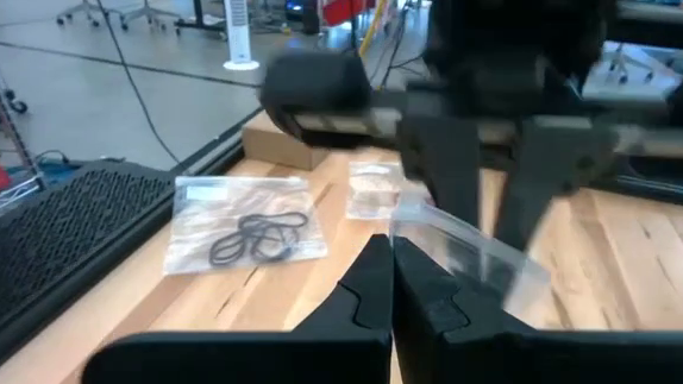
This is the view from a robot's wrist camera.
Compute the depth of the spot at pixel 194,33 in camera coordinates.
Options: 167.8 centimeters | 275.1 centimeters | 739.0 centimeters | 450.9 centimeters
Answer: 450.9 centimeters
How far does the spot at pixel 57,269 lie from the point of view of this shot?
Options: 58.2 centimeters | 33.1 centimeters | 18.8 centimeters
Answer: 58.2 centimeters
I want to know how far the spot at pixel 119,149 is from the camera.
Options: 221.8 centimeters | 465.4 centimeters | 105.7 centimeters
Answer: 221.8 centimeters
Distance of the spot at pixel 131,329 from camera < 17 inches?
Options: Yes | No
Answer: Yes
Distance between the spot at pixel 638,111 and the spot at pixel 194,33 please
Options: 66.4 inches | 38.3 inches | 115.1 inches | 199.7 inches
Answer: 199.7 inches
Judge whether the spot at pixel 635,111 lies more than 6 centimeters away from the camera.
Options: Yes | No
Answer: Yes
